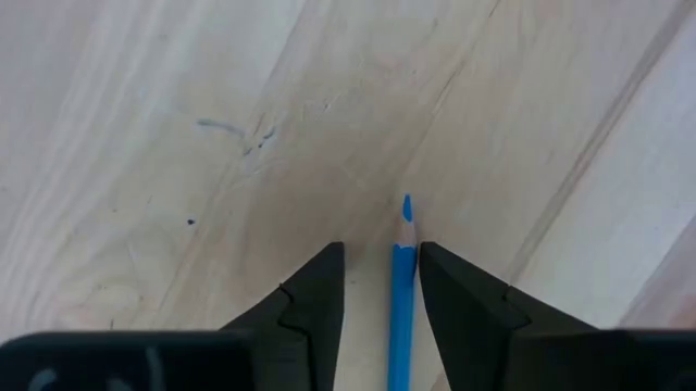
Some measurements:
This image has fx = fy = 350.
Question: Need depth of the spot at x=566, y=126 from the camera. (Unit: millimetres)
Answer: 104

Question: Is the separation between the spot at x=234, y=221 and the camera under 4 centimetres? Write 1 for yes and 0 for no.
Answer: 0

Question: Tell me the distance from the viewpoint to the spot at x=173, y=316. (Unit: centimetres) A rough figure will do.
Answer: 11

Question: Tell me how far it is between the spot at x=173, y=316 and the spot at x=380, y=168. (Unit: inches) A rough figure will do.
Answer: 3

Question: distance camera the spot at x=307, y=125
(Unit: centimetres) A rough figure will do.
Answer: 10

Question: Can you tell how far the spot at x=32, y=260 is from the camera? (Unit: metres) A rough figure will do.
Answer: 0.10

